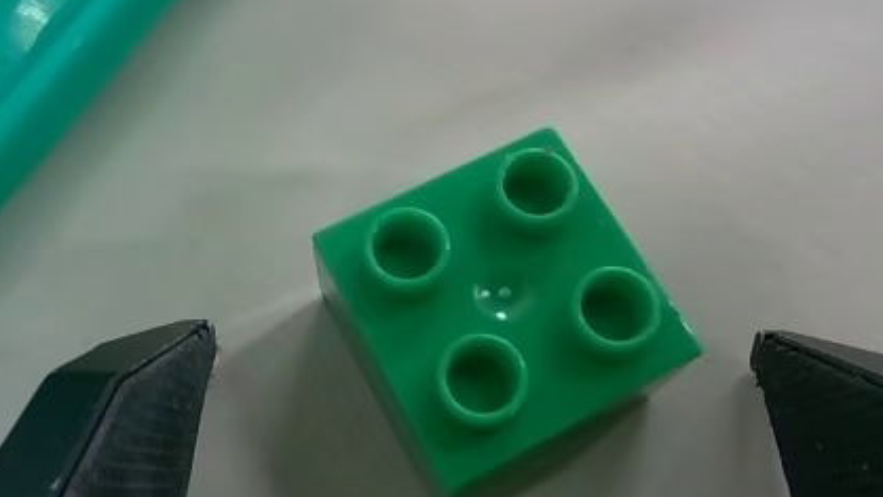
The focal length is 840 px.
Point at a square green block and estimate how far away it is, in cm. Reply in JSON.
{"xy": [499, 309], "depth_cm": 8.9}
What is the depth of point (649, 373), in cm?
8.7
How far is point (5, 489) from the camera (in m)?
0.063
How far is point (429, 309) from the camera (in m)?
0.089
